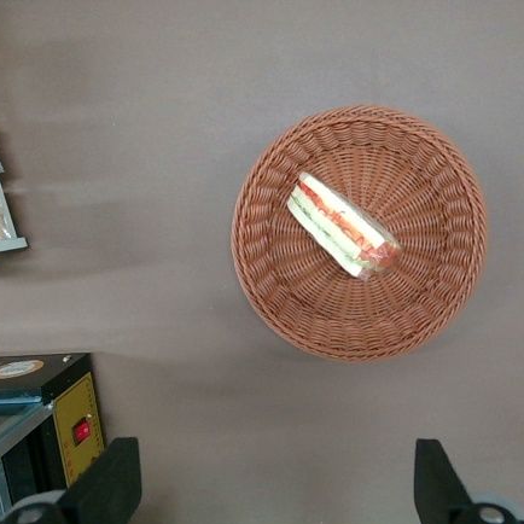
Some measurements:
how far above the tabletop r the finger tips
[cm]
The fingertips are 45cm off the tabletop.
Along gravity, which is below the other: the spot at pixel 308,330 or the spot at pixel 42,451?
Of the spot at pixel 308,330 and the spot at pixel 42,451, the spot at pixel 308,330 is lower.
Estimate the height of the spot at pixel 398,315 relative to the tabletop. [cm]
Measured up from the tabletop, the spot at pixel 398,315 is at 2cm.
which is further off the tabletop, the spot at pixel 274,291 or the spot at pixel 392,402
Of the spot at pixel 274,291 and the spot at pixel 392,402, the spot at pixel 274,291 is higher.
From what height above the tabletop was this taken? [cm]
The lens's height over the tabletop is 59cm.
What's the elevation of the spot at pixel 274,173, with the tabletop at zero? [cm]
Relative to the tabletop, the height of the spot at pixel 274,173 is 4cm.
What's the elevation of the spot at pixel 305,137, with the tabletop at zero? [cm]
The spot at pixel 305,137 is 5cm above the tabletop.
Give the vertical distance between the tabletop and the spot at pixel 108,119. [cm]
The spot at pixel 108,119 is 0cm above the tabletop.
